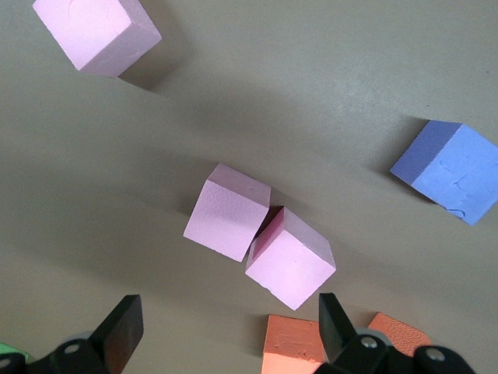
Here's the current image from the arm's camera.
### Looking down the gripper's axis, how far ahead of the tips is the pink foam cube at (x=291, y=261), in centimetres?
That'd be 10.5 centimetres.

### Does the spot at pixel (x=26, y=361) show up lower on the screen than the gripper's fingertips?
Yes.

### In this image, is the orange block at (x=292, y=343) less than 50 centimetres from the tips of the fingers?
yes

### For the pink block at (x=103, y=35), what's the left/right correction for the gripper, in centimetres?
Estimate: 10.5 centimetres left.

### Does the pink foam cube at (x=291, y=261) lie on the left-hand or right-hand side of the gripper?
For the pink foam cube at (x=291, y=261), it's right.

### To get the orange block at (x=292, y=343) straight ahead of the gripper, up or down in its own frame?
The gripper should go down.

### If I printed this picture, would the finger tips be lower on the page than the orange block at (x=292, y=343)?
No.

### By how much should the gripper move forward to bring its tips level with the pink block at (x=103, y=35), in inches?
3.7 inches more.

